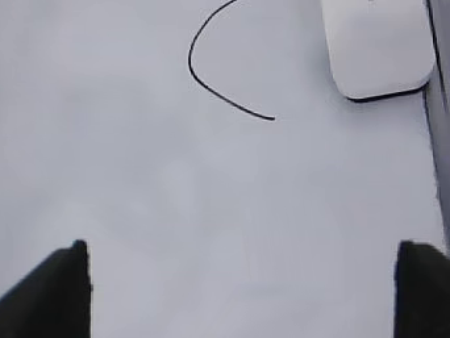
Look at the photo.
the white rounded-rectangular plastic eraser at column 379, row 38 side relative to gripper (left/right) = right
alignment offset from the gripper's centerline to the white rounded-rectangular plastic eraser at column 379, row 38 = right 9.1cm and down 2.6cm
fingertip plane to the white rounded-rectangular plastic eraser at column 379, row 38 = 28.1cm
